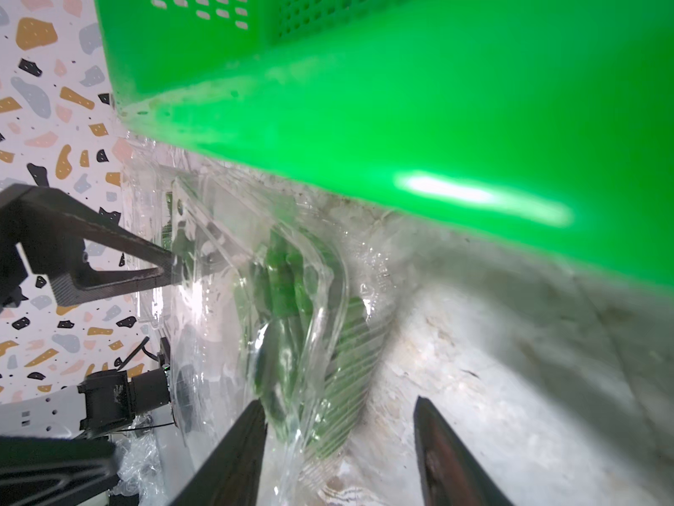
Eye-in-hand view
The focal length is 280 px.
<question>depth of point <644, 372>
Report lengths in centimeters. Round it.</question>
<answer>8 cm</answer>
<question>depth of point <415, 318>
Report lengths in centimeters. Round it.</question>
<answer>13 cm</answer>
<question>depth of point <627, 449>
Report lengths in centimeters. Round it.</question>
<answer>8 cm</answer>
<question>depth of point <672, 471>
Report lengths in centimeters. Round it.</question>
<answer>7 cm</answer>
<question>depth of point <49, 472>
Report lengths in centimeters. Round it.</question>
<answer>8 cm</answer>
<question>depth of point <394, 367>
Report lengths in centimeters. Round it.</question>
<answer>14 cm</answer>
